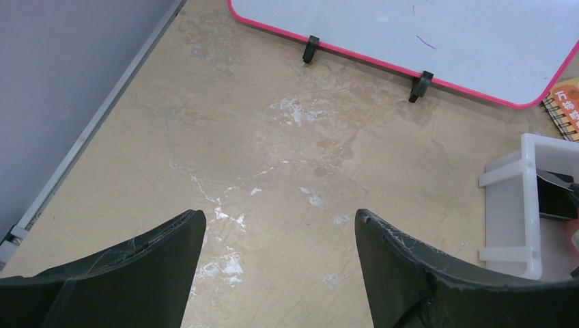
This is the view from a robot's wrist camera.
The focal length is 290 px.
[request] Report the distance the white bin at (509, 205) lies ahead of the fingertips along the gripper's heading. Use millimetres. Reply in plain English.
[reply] Along where the gripper points, the separation between its tips and the white bin at (509, 205) is 98 millimetres.
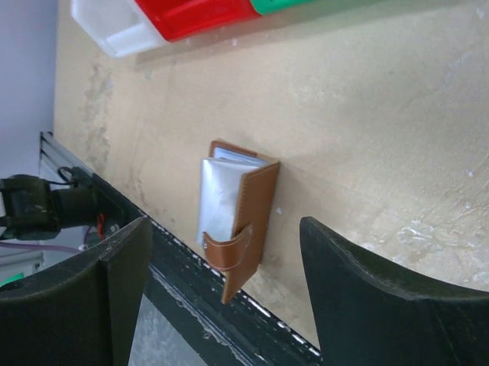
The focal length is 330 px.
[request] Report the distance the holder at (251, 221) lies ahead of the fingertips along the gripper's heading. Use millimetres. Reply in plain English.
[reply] Along where the gripper points, the separation between its tips and the holder at (251, 221) is 67 millimetres.
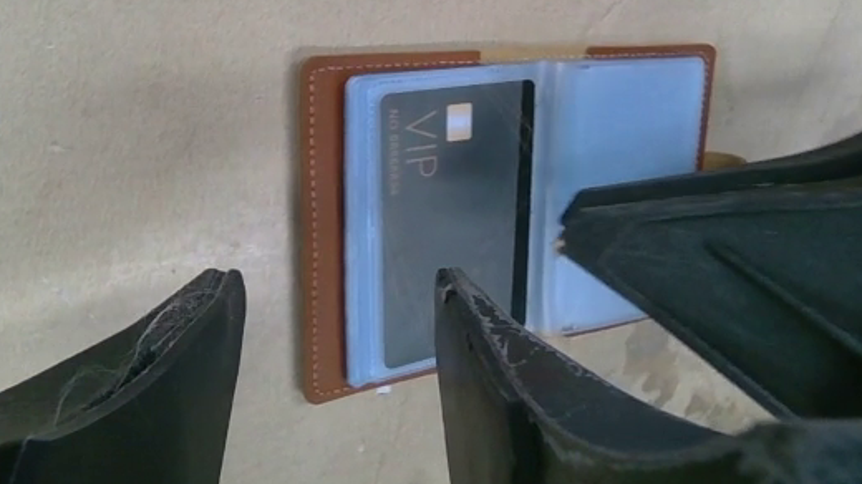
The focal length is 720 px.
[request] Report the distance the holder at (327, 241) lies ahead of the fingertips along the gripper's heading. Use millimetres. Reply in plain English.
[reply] Along where the gripper points, the separation between its tips and the holder at (327, 241) is 41 millimetres.
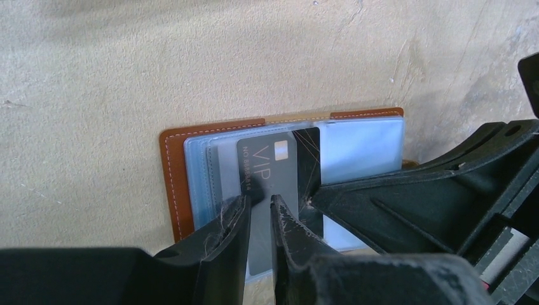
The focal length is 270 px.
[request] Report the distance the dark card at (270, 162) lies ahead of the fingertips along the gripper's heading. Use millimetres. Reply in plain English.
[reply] Along where the gripper points, the separation between its tips and the dark card at (270, 162) is 23 millimetres.
